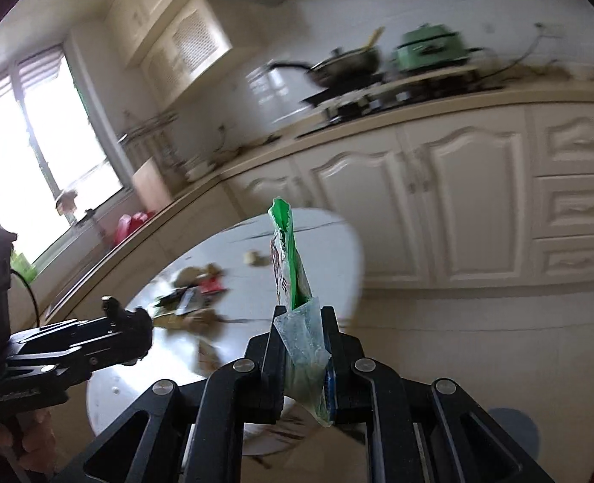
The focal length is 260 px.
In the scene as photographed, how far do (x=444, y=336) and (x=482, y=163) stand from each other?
2.130 feet

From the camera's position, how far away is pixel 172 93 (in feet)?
4.316

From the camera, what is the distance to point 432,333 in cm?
90.1

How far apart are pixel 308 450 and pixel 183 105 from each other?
2045 mm

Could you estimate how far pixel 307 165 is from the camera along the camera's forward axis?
0.928 metres

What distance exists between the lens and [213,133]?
1771 millimetres

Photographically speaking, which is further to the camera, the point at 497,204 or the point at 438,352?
the point at 438,352

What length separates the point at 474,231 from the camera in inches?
29.61

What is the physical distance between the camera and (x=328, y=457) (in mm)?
658

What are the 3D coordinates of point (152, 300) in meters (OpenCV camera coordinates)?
(-0.311, 0.124, 0.495)

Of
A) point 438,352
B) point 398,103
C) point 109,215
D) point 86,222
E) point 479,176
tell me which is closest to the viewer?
point 479,176

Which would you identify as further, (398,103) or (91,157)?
(91,157)

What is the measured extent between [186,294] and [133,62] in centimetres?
172.8

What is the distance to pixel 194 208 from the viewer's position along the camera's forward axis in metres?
1.053

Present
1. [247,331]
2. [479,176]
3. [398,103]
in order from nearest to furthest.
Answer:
[247,331] < [479,176] < [398,103]

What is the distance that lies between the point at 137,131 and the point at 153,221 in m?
0.858

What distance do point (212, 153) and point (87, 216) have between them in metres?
1.006

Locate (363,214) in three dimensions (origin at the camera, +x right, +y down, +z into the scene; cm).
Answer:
(24.2, -9.9, 94.4)

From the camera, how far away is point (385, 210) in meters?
0.888

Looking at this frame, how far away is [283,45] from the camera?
1171 millimetres

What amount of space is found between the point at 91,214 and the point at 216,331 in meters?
1.217

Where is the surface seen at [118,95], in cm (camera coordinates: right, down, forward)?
(-112.9, -93.2, 119.5)

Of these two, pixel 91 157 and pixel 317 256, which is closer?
pixel 317 256
